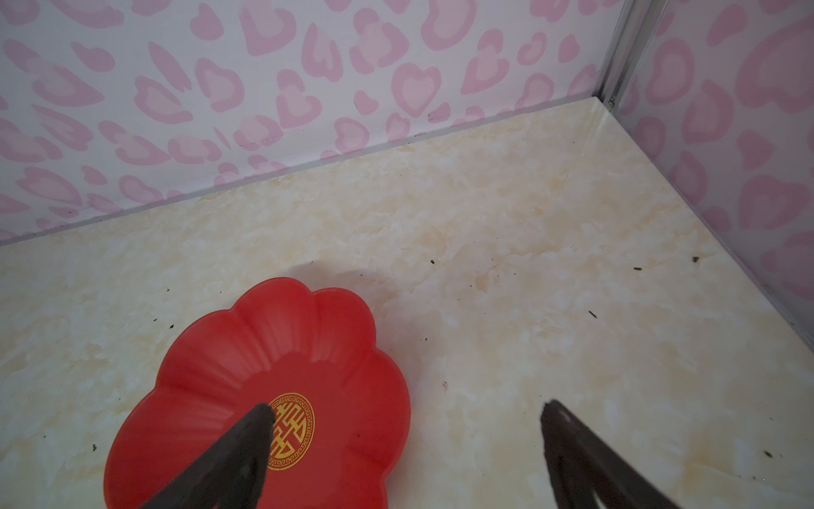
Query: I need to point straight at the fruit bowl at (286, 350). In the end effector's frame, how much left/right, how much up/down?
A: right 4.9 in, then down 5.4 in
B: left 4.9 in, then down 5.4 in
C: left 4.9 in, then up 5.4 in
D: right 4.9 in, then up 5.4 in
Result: B
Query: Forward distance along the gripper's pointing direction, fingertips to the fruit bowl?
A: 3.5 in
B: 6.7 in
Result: B
